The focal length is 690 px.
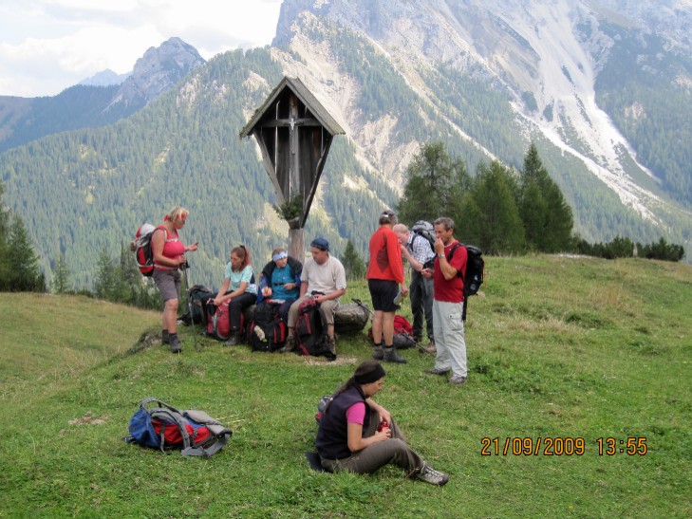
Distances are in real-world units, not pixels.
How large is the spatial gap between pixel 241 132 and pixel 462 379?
6.05 m

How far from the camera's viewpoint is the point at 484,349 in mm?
12127

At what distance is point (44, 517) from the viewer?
5.62m

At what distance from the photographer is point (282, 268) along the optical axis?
469 inches

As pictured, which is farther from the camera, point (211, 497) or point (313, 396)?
point (313, 396)

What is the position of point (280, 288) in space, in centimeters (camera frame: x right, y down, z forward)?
(-114, 51, 1190)

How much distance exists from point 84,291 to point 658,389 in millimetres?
45517

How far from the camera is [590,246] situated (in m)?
42.4

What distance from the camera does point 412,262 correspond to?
37.9ft

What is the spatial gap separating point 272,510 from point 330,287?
5919mm

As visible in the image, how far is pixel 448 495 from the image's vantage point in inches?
253

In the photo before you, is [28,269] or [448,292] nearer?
[448,292]

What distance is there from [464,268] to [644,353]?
5.59 m

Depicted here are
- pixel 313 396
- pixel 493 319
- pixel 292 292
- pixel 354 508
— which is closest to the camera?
pixel 354 508

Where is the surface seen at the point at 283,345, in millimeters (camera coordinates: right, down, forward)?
(-1067, 1471, 11687)

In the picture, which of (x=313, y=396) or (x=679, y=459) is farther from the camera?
(x=313, y=396)

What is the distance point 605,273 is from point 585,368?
13190 mm

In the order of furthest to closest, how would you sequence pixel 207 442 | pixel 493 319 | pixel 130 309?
pixel 130 309, pixel 493 319, pixel 207 442

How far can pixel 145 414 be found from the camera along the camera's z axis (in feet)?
24.2

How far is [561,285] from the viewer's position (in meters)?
21.1

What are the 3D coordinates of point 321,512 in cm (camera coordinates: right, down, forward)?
(-21, 212, 575)

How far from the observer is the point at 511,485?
6868 mm

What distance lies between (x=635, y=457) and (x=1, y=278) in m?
46.2
